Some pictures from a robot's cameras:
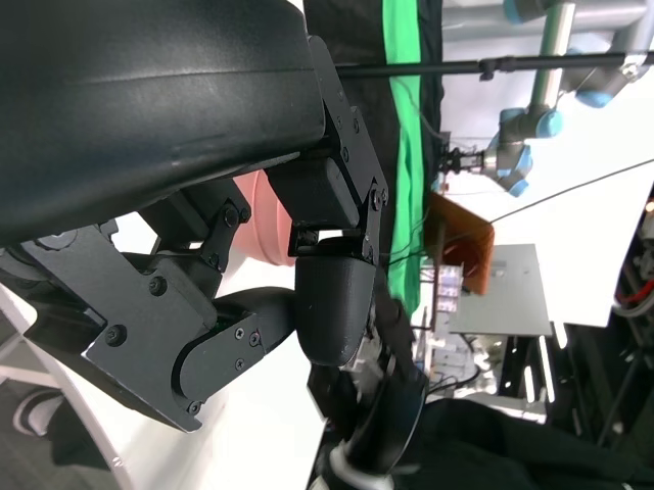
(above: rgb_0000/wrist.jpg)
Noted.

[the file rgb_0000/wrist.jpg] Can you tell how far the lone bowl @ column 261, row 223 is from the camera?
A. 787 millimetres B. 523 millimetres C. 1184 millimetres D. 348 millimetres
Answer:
D
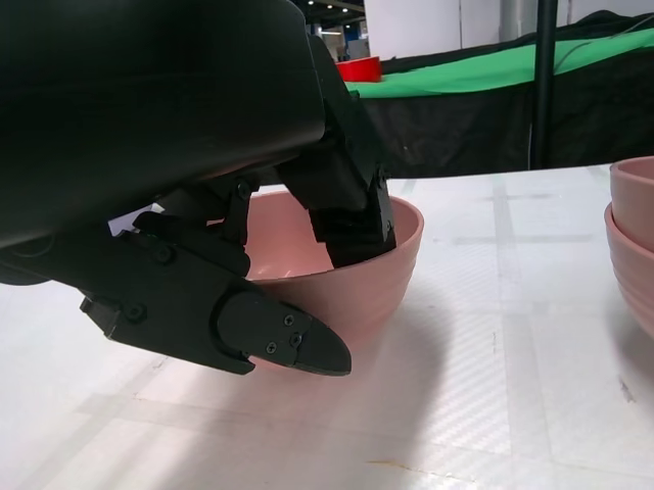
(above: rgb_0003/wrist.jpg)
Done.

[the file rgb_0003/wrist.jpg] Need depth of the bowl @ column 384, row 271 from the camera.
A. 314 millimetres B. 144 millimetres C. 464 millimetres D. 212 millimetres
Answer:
B
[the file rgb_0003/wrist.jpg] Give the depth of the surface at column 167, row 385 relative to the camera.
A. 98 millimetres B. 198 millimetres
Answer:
B
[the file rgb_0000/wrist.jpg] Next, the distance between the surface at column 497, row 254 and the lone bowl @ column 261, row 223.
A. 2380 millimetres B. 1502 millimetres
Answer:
B
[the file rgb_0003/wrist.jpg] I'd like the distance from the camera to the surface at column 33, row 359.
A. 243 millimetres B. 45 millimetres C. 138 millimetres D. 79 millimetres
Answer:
A
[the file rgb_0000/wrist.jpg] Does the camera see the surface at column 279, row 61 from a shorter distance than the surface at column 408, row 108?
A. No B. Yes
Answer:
B
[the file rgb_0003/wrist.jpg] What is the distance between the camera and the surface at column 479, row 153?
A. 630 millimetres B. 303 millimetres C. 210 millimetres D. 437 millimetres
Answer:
A
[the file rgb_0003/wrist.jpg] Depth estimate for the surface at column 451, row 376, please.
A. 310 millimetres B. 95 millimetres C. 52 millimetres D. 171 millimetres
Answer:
D
